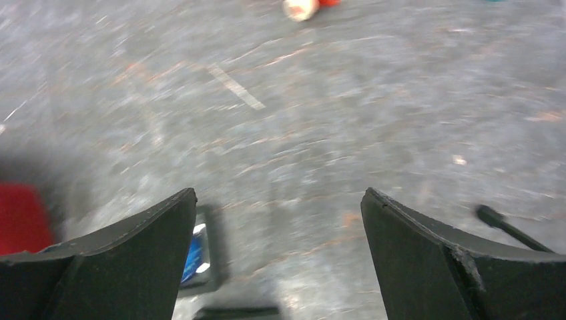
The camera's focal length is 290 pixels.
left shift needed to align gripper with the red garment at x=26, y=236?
yes
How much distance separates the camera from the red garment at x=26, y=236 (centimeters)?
approx. 20.3 cm
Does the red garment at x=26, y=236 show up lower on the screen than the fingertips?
yes
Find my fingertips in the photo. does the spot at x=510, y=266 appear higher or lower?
lower
